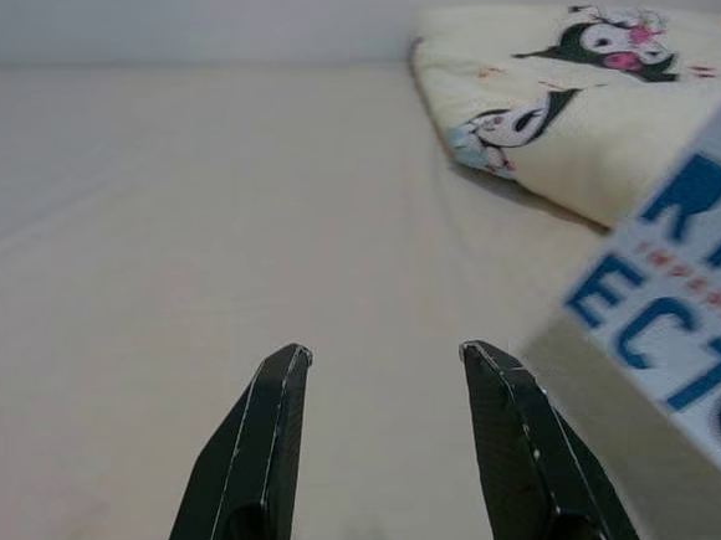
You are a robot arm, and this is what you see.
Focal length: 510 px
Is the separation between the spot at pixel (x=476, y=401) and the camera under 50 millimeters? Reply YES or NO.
NO
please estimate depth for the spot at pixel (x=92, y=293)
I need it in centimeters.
37.6
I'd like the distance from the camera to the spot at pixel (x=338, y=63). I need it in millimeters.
842
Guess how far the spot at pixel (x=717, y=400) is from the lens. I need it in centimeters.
20.7
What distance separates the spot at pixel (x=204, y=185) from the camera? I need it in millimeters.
508
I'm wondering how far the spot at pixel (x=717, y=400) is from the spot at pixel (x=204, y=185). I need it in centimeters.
44.8
